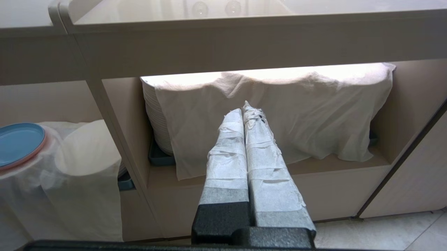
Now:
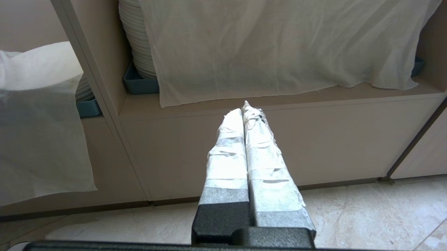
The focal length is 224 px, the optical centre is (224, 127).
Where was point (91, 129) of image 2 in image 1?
[126, 199]
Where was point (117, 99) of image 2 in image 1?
[145, 175]
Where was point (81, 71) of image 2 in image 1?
[119, 157]
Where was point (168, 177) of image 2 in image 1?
[181, 223]
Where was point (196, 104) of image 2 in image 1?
[203, 176]
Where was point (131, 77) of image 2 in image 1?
[154, 153]
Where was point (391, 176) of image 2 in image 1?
[361, 216]
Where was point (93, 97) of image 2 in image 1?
[128, 176]
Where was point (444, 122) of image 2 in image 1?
[395, 181]
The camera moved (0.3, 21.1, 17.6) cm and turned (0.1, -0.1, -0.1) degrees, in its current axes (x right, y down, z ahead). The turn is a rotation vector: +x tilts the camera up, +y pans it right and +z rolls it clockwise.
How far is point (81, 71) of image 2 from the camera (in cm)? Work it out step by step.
In image 1: (119, 157)
Lens distortion: small
Corrected for the turn = (119, 157) rotated by (-0.1, 0.1, 0.1) degrees = (119, 157)
Parallax in y = 157 − 71 = 86 px
Pixels from centre = 157 − 127 = 30 px
Depth = (focal length × move down − pixels from centre × move ahead) ÷ parallax = (224 × 21.1 − 30 × 17.6) ÷ 86 = (4726.4 − 528) ÷ 86 = 4198.4 ÷ 86 = 48.8 cm
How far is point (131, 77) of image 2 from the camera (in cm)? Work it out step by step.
In image 1: (154, 153)
Lens distortion: small
Corrected for the turn = (154, 153) rotated by (-0.1, 0.1, 0.1) degrees = (154, 153)
Parallax in y = 153 − 77 = 76 px
Pixels from centre = 153 − 127 = 26 px
Depth = (focal length × move down − pixels from centre × move ahead) ÷ parallax = (224 × 21.1 − 26 × 17.6) ÷ 76 = (4726.4 − 457.6) ÷ 76 = 4268.8 ÷ 76 = 56.2 cm
